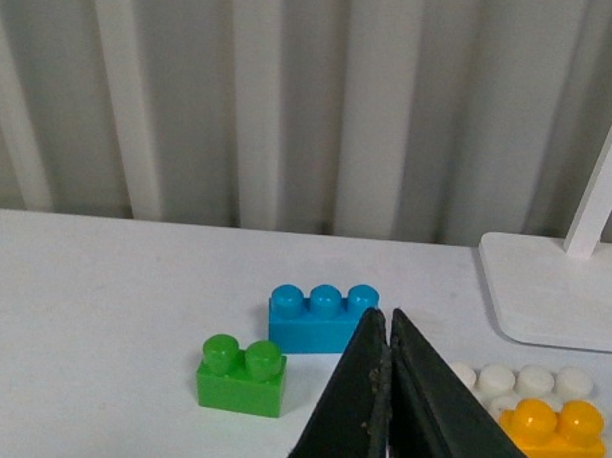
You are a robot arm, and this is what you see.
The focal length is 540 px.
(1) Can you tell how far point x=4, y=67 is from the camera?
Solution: It's 59.6 centimeters away.
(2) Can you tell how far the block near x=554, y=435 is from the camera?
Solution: It's 35.2 centimeters away.
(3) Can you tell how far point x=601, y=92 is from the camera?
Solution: It's 58.2 centimeters away.
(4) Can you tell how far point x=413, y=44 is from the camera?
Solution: It's 55.0 centimeters away.
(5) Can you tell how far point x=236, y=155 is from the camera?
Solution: It's 66.1 centimeters away.
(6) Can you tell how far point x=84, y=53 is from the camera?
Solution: It's 60.6 centimeters away.
